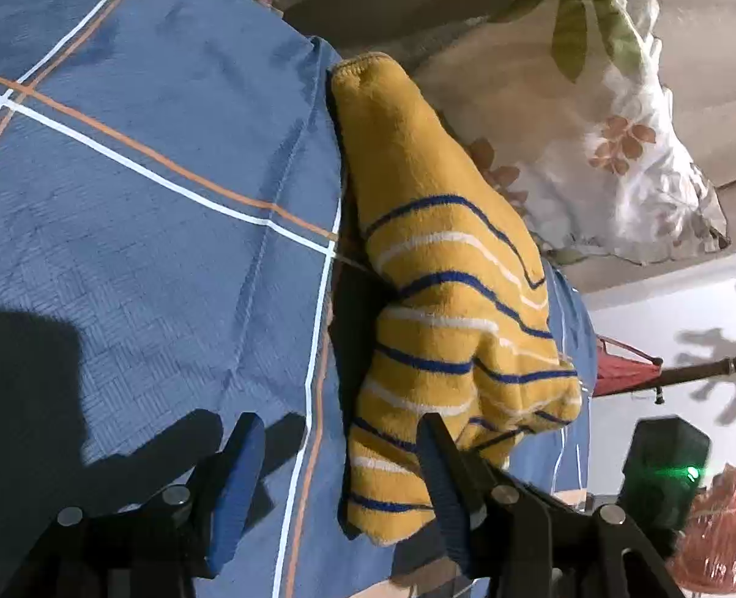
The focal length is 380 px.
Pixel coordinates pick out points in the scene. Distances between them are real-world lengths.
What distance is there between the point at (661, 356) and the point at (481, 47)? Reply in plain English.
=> My estimate is 1.129 m.
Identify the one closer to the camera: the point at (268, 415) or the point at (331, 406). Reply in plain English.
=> The point at (268, 415), by the look of it.
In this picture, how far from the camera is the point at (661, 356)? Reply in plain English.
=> Roughly 0.907 m.
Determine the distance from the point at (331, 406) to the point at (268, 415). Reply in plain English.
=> Just about 0.036 m.
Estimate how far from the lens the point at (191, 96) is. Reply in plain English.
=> It's about 0.151 m away.
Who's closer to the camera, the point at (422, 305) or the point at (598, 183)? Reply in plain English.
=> Closer: the point at (422, 305)
